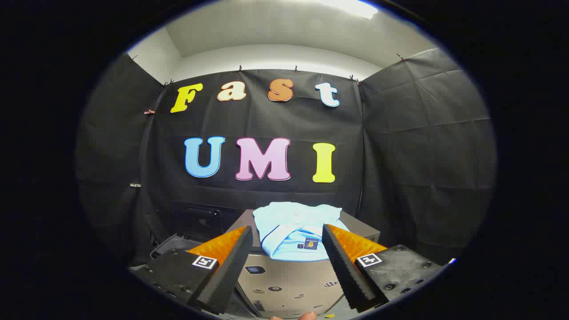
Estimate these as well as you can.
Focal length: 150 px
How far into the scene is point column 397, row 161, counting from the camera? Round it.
It's 78 centimetres away.

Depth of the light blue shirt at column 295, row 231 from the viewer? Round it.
Depth: 30 centimetres.

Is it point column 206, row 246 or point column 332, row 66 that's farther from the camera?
Point column 332, row 66, I'd say.

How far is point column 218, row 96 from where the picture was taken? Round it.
It's roughly 97 centimetres from the lens.

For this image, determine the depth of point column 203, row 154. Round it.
89 centimetres.

